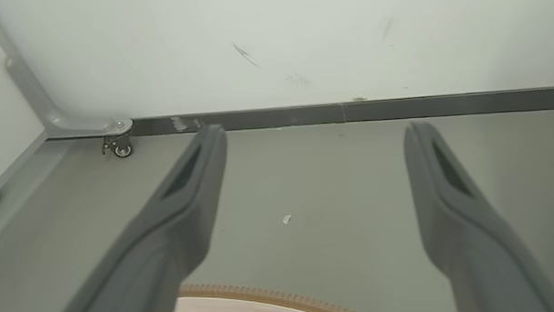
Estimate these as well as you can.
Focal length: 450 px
distance camera the surface at (492,69)
Reply in plain English.

That's 70.8 cm.

Which one is closer to the lens, the surface at (517,80) or the surface at (445,227), in this image? Reply in plain English.

Going with the surface at (445,227).

Estimate the camera's range to the surface at (238,159). Reply in plain English.

Estimated at 85.6 cm.

From where this photo was taken, how far away is the surface at (507,64)? Reply in plain English.

Around 69.7 cm.

what's the real distance the surface at (445,227) to the surface at (238,159)
Reply in plain English.

My estimate is 77.8 cm.

